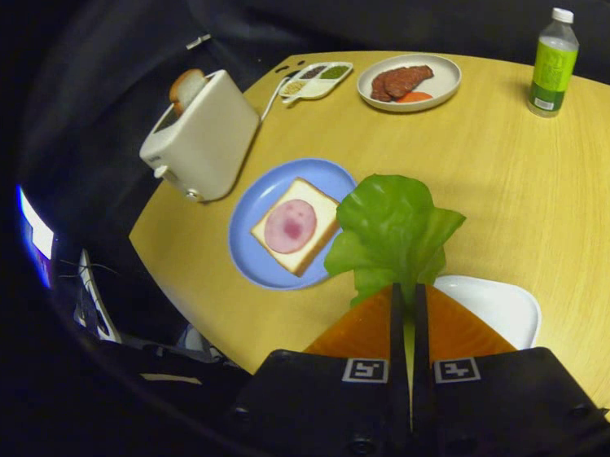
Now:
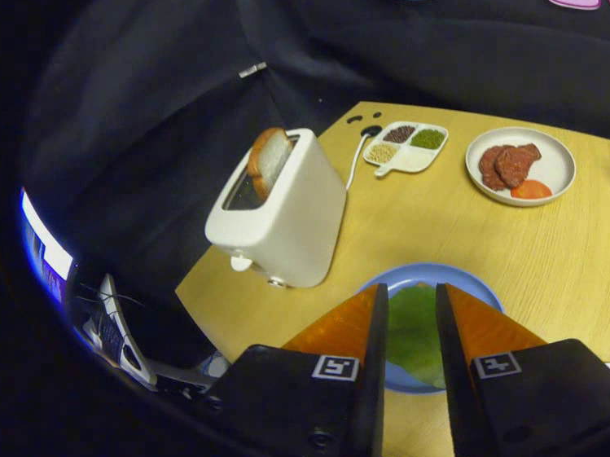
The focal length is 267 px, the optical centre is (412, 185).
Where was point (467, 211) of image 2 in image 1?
[354, 121]
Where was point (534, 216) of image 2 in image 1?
[415, 120]
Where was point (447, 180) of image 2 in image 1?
[342, 100]
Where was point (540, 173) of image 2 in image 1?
[428, 87]
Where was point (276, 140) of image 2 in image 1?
[194, 77]
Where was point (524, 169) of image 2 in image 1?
[410, 83]
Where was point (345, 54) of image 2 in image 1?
[275, 16]
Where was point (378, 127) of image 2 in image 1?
[298, 71]
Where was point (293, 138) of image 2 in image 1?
[210, 77]
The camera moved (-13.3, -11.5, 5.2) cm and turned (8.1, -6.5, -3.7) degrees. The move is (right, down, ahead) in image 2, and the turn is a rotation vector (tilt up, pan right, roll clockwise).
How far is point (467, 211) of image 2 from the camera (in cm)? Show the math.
Match in image 1: (354, 121)
Lens distortion: too large to triangulate
Estimated depth ≈ 42.4 cm
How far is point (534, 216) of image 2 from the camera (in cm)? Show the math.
Match in image 1: (415, 120)
Lens distortion: too large to triangulate
Estimated depth ≈ 39.2 cm
